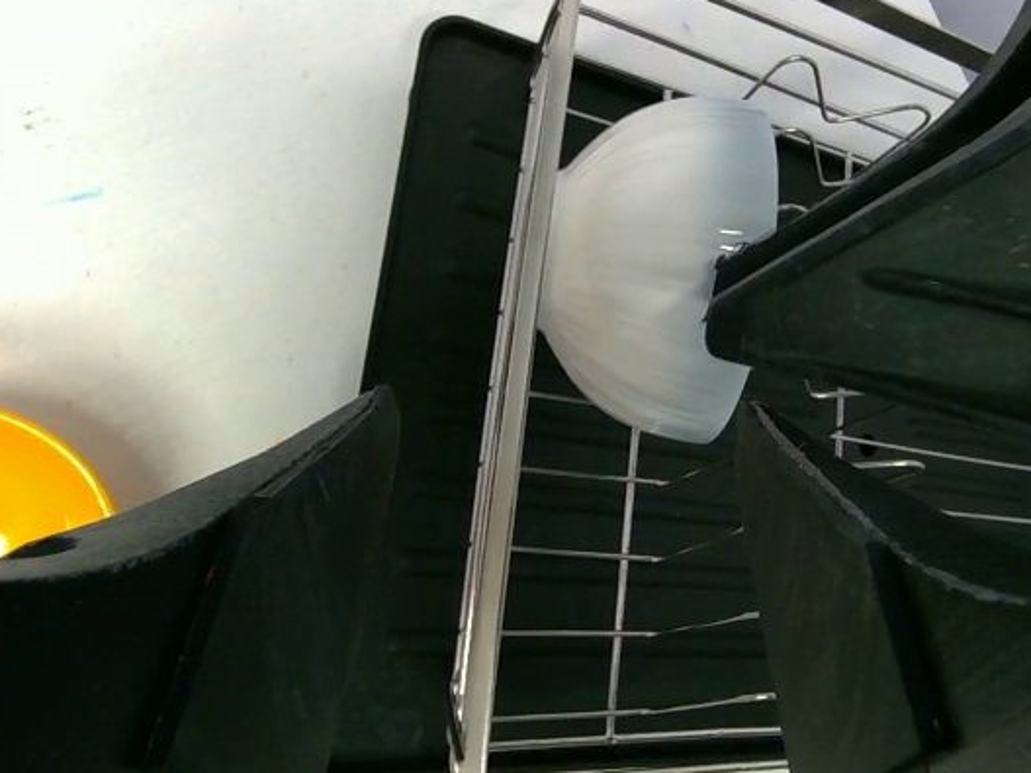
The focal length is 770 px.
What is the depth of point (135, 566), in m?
0.068
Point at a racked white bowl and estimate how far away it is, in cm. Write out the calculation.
Pixel: (658, 271)
Edges: (629, 425), (683, 99)
Size in pixels = sqrt((683 - 629)^2 + (425 - 99)^2) = 330 px
Actual size: about 10.1 cm
Depth = focal length * actual size / size in pixels = 770 * 10.1 / 330 = 23.6 cm
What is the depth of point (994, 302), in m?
0.146
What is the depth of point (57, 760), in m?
0.062
